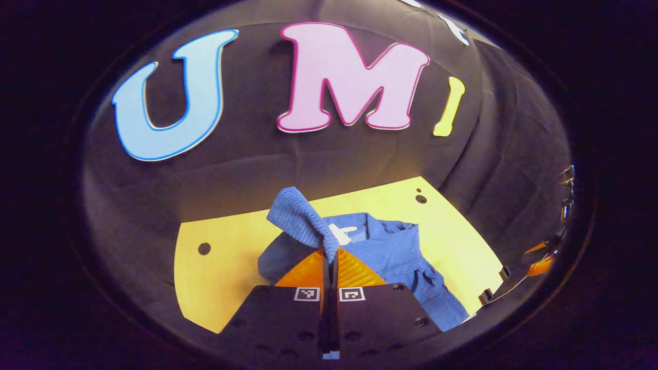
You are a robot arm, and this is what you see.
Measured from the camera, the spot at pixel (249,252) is 41.1 centimeters away.
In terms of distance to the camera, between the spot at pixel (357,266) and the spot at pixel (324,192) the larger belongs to the spot at pixel (324,192).
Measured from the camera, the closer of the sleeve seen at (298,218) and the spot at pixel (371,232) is the sleeve seen at (298,218).
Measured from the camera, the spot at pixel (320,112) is 31.4 centimeters away.
